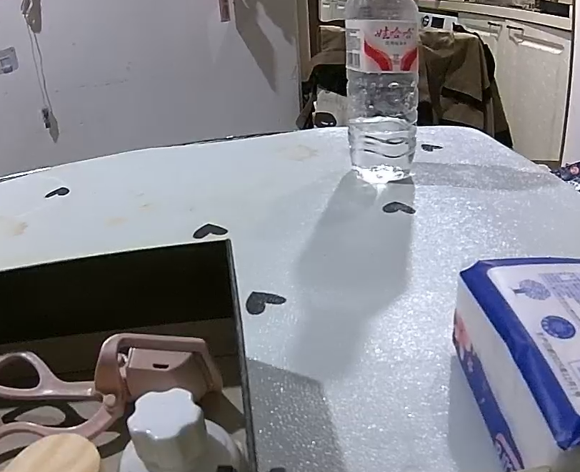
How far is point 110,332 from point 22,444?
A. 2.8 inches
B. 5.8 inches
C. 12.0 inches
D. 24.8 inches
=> A
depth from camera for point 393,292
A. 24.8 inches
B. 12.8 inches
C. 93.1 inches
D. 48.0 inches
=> B
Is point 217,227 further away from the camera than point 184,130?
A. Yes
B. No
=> B
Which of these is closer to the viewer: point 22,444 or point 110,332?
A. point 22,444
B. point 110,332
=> A
